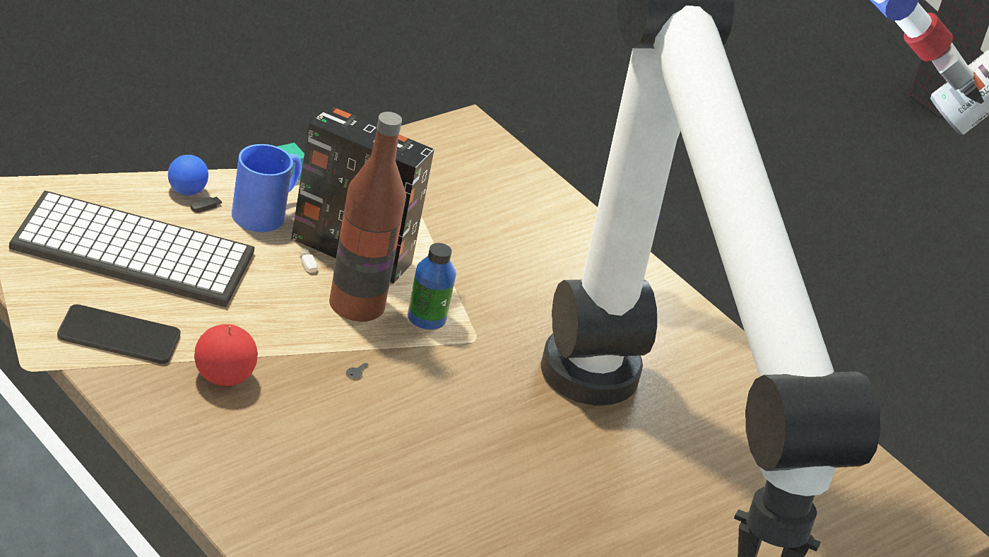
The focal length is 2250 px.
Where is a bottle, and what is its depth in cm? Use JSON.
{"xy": [432, 288], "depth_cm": 297.5}
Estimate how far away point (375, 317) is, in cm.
301.1
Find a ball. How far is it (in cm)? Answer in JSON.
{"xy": [188, 174], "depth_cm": 312.0}
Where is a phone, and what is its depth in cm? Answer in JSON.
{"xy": [119, 333], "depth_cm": 288.3}
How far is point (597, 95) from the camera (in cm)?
527.1
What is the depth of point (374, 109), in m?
5.052
